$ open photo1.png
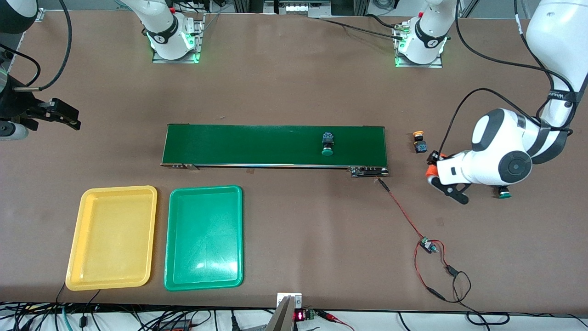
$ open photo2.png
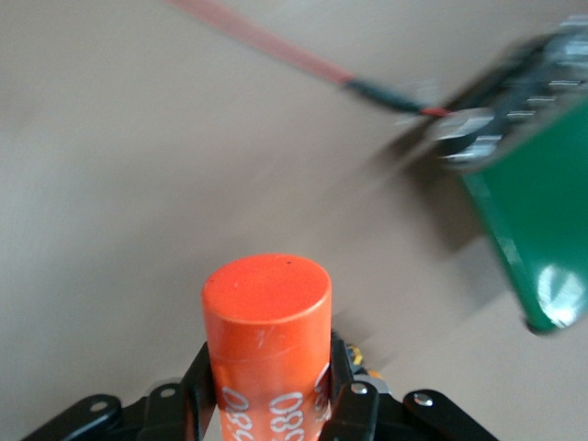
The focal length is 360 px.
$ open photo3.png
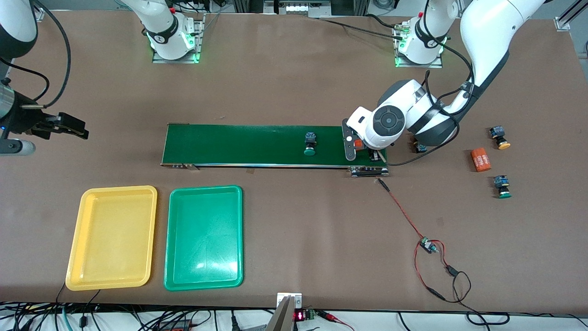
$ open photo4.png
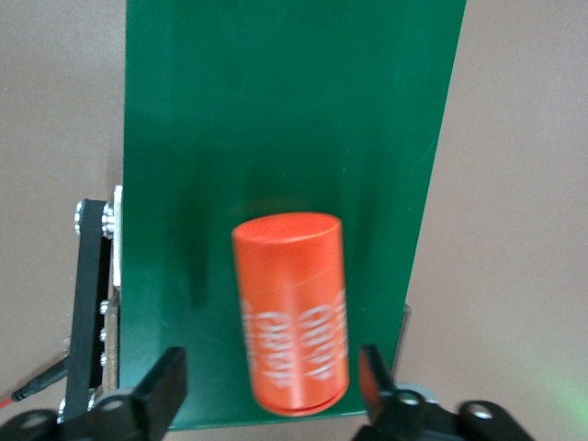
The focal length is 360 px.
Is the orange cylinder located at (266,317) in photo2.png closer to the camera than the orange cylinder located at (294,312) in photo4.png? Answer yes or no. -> Yes.
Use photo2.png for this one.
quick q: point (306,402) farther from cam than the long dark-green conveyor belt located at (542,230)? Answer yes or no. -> No.
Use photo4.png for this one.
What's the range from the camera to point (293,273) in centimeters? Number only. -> 14.3
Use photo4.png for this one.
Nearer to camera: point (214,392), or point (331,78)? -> point (331,78)
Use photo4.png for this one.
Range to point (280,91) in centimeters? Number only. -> 15.8
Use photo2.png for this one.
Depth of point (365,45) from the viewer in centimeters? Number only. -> 22.8
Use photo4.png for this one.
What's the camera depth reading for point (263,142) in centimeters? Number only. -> 16.2
